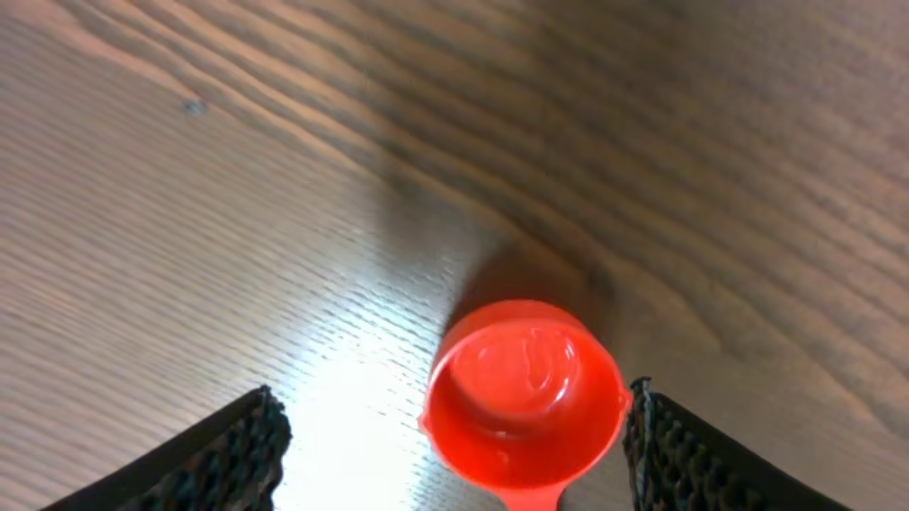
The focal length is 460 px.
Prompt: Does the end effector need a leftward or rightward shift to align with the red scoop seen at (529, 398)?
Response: Right.

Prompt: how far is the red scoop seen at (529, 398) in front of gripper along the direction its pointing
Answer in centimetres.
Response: About 6.4 centimetres.

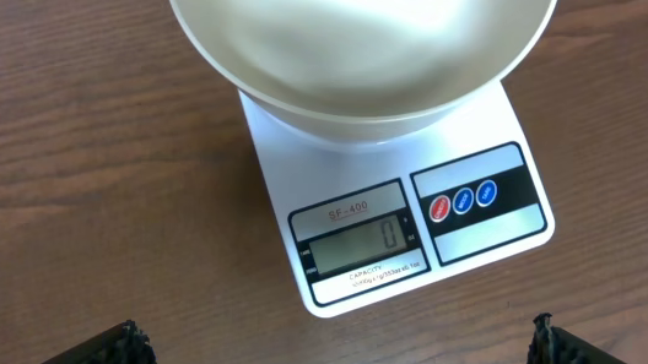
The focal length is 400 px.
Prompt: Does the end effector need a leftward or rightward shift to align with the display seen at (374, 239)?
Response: Right.

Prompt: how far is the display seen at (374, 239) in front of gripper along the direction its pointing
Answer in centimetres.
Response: About 12.3 centimetres.

